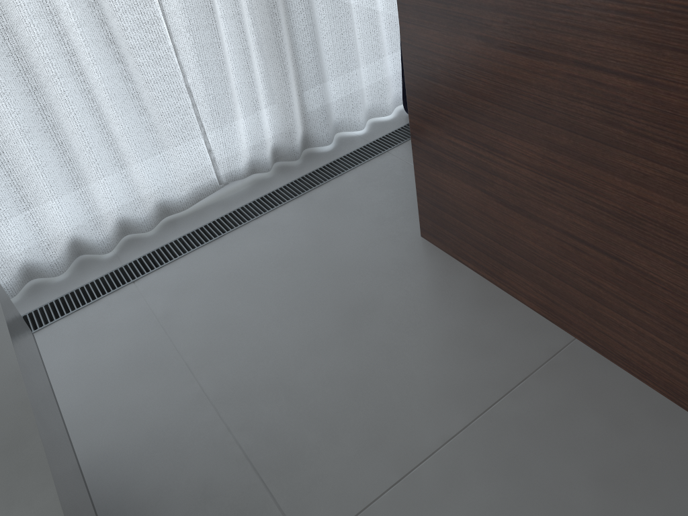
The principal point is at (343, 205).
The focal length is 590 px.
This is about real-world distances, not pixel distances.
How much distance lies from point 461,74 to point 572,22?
34cm

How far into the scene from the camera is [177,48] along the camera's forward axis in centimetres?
193

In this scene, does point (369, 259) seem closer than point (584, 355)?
No

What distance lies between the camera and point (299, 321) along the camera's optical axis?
166cm

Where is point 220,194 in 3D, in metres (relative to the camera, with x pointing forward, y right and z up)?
(2.27, -0.47, 0.04)

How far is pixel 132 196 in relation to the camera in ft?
6.66

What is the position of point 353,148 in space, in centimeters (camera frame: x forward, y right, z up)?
(240, 4, 23)

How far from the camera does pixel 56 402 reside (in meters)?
1.14

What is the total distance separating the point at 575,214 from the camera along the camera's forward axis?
1.28m

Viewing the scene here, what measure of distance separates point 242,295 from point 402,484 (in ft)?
2.51

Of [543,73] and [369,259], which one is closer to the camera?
[543,73]

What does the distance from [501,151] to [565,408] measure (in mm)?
593

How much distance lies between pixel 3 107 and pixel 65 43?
265 mm

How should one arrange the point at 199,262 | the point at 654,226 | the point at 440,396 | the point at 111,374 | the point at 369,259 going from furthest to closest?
1. the point at 199,262
2. the point at 369,259
3. the point at 111,374
4. the point at 440,396
5. the point at 654,226

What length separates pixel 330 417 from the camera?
1392mm

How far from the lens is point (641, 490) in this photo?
115cm

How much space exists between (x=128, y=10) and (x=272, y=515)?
146 centimetres

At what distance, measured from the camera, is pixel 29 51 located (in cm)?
169

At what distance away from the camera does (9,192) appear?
1.80 meters

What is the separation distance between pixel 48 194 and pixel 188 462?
40.5 inches

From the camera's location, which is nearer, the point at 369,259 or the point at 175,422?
the point at 175,422

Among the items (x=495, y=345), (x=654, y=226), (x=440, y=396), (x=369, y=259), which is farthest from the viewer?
(x=369, y=259)

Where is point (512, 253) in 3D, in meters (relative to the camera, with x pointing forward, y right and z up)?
(1.53, 0.43, -0.13)
